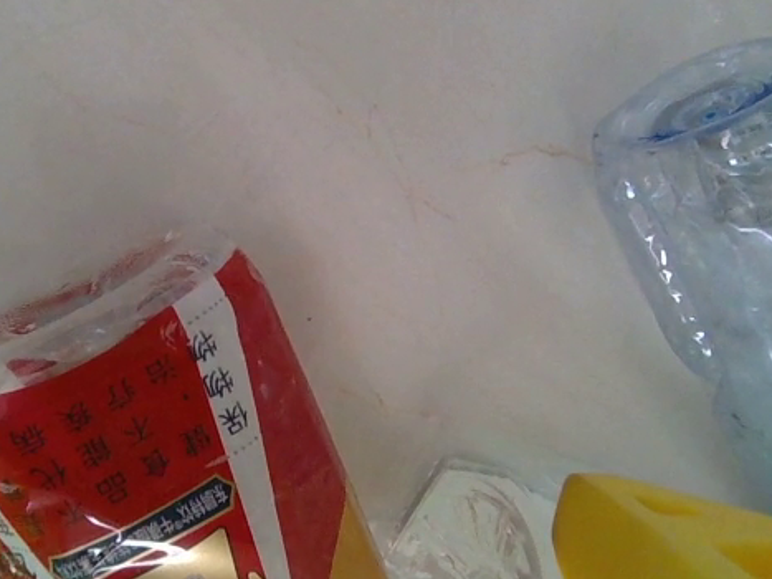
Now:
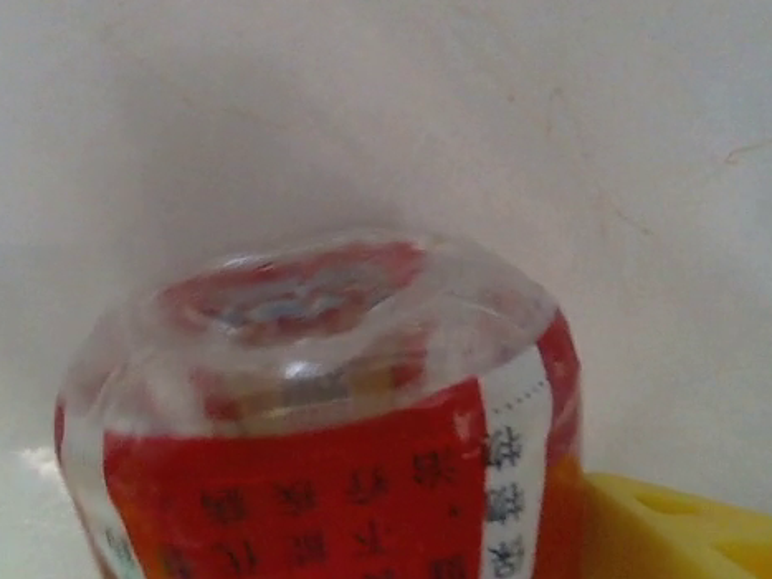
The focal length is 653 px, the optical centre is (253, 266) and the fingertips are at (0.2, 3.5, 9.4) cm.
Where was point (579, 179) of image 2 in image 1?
[394, 176]
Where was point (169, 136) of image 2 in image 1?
[67, 139]
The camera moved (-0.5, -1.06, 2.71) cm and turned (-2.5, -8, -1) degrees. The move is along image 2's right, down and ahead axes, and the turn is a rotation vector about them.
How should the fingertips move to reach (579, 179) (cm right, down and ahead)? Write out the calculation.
Match in image 1: (394, 176)
Lens distortion: small
Without the rotation = (394, 176) rotated by (2.5, 8, 1) degrees = (496, 146)
Shift in x = 496 − 579 = -83 px
Pixels from centre = 496 − 253 = 243 px
Depth = (focal length × move right − pixels from centre × move ahead) ÷ shift = (653 × (-0.5) − 243 × 2.71) ÷ (-83) = (-326.5 − 658.53) ÷ (-83) = -985.03 ÷ (-83) = 11.9 cm
Right of the camera = (x − centre x) × depth ÷ focal length = (579 − 253) × 11.9 ÷ 653 = 5.9 cm
Down from the camera = (y − centre y) × depth ÷ focal length = (179 − 266) × 11.9 ÷ 653 = -1.6 cm
Offset = (right, down, depth) − fingertips = (5.9, -1.6, 11.9) − (0.2, 3.5, 9.4) = (5.7, -5.1, 2.5) cm
Would the fingertips close on that exact spot? no
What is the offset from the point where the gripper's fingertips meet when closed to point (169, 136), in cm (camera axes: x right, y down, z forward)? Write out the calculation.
Match in image 1: (67, 139)
Lens distortion: small
Without the rotation = (67, 139) rotated by (2.5, 8, 1) degrees = (164, 111)
Shift in y = 111 − 136 = -25 px
Pixels from centre = 111 − 266 = -155 px
Depth = (focal length × move down − pixels from centre × move ahead) ÷ shift = (653 × (-1.06) − (-155) × 2.71) ÷ (-25) = (-692.18 − (-420.05)) ÷ (-25) = -272.13 ÷ (-25) = 10.9 cm
Right of the camera = (x − centre x) × depth ÷ focal length = (169 − 253) × 10.9 ÷ 653 = -1.4 cm
Down from the camera = (y − centre y) × depth ÷ focal length = (136 − 266) × 10.9 ÷ 653 = -2.2 cm
Offset = (right, down, depth) − fingertips = (-1.4, -2.2, 10.9) − (0.2, 3.5, 9.4) = (-1.6, -5.7, 1.5) cm
Would the fingertips close on that exact spot? no
